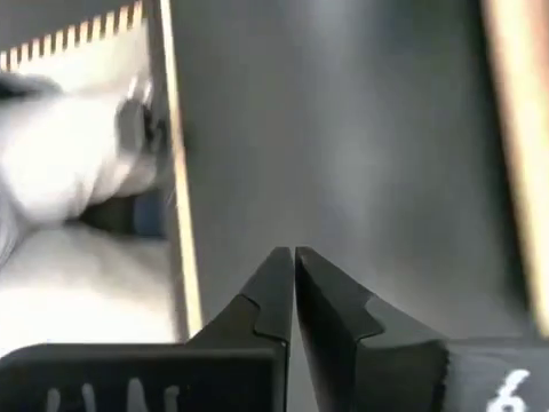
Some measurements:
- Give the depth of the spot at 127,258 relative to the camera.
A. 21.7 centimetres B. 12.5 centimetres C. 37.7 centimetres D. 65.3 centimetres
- D
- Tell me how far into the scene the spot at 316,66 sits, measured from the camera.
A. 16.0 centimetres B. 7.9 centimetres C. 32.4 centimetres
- C
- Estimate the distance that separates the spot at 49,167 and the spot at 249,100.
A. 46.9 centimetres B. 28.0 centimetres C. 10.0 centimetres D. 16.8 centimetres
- A
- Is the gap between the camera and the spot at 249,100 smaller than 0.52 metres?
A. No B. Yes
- B
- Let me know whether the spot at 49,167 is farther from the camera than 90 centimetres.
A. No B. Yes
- A
